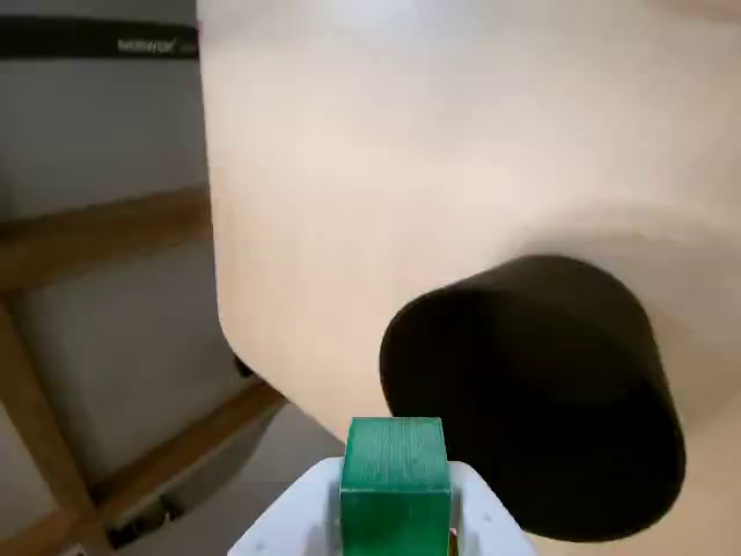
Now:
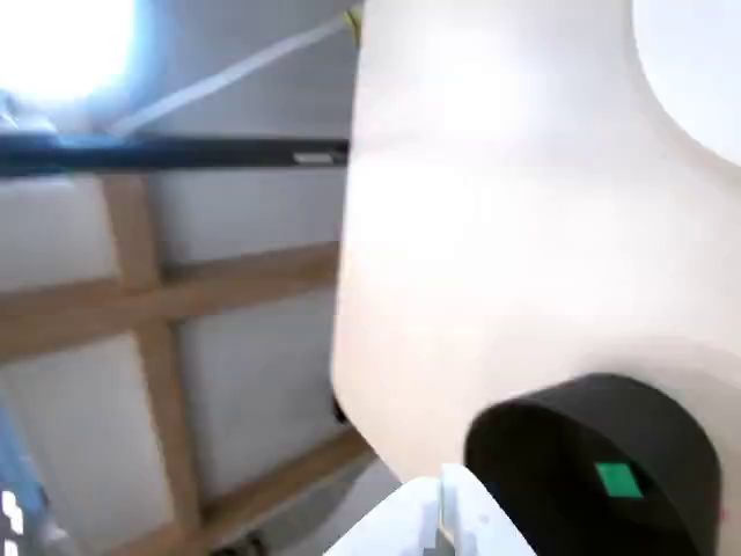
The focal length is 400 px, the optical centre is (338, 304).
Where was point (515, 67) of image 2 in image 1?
out of view
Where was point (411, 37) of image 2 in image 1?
out of view
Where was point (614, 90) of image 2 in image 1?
out of view
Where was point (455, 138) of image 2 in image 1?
out of view
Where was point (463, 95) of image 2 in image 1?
out of view
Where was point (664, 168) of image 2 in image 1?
out of view
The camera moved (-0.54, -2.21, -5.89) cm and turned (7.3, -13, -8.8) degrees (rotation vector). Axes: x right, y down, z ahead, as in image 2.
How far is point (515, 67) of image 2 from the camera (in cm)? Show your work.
In image 1: out of view, so can't triangulate
Depth by eye ≈ 24.6 cm
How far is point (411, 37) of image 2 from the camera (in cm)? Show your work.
In image 1: out of view, so can't triangulate
Depth by eye ≈ 30.1 cm
